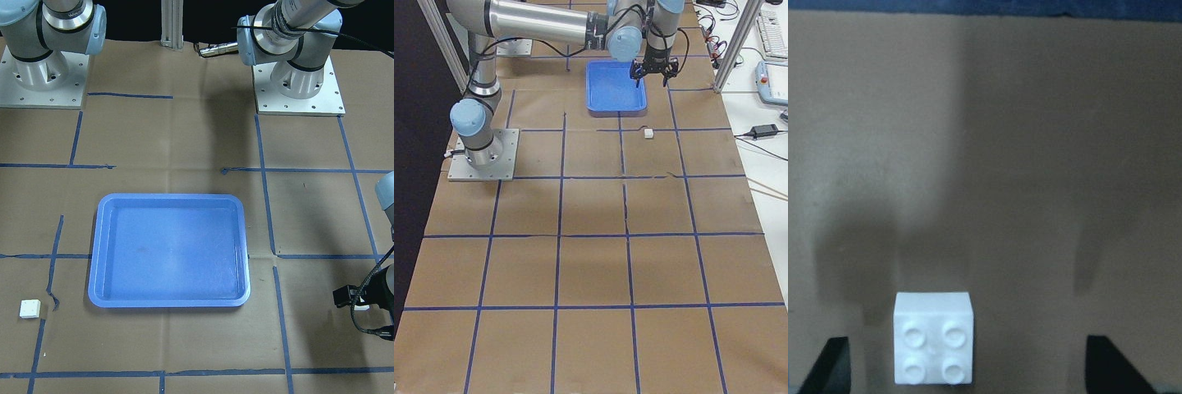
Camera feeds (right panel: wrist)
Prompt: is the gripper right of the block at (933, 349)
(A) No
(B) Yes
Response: (B) Yes

